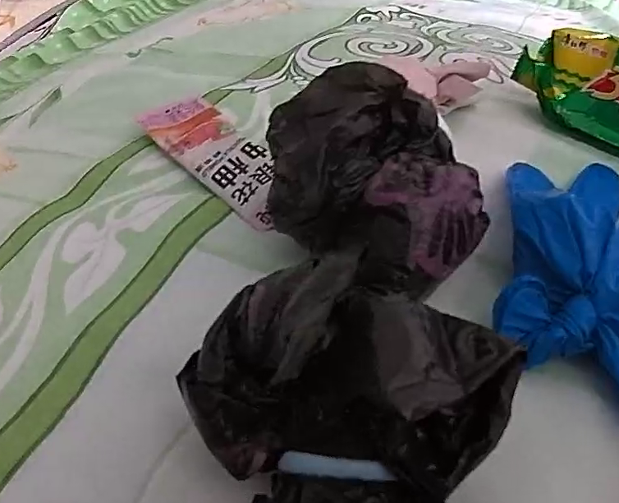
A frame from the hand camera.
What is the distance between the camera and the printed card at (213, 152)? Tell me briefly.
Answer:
Roughly 24.5 centimeters from the viewpoint.
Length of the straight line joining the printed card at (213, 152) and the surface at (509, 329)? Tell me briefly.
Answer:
They're about 16.4 centimeters apart.
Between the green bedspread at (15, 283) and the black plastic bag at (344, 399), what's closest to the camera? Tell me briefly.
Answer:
Pretty sure it's the black plastic bag.
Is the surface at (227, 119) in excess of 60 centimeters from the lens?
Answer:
No.
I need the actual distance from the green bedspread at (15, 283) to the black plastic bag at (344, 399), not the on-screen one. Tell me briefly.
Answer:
It comes to 16.4 centimeters.
